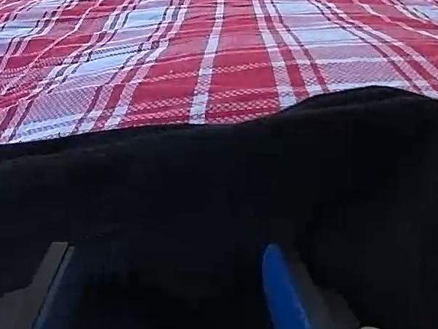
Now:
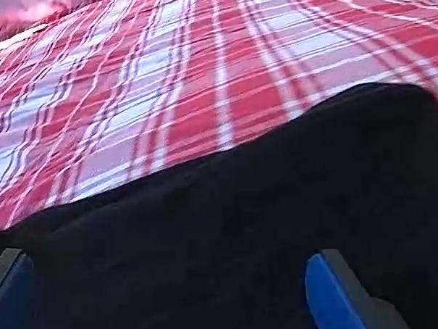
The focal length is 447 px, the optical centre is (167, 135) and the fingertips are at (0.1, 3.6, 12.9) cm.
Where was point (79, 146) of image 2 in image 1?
[39, 84]
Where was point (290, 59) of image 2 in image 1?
[294, 44]
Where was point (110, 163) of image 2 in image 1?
[63, 109]
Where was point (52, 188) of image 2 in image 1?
out of view
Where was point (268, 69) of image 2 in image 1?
[267, 48]
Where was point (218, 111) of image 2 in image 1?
[198, 79]
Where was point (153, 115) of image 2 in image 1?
[126, 69]
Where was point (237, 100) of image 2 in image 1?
[224, 72]
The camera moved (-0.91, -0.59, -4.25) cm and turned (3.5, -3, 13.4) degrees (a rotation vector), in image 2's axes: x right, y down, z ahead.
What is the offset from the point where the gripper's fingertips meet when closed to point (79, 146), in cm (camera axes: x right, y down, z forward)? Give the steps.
In image 1: (39, 84)
Lens distortion: too large to triangulate
Depth ≈ 37.4 cm
Right of the camera = (x - centre x) × depth / focal length = (79 - 167) × 37.4 / 447 = -7.4 cm
Down from the camera = (y - centre y) × depth / focal length = (146 - 135) × 37.4 / 447 = 0.9 cm
Offset = (right, down, depth) - fingertips = (-7.4, 0.9, 37.4) - (0.1, 3.6, 12.9) = (-7.5, -2.7, 24.5) cm
Between the fingers? no
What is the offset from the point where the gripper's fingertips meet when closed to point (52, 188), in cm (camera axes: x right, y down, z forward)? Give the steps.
In image 1: out of view, so can't triangulate
Depth ≈ 31.0 cm
Right of the camera ≈ -8.2 cm
Down from the camera ≈ 3.7 cm
Offset = (right, down, depth) - fingertips = (-8.2, 3.7, 31.0) - (0.1, 3.6, 12.9) = (-8.3, 0.1, 18.1) cm
Between the fingers? no
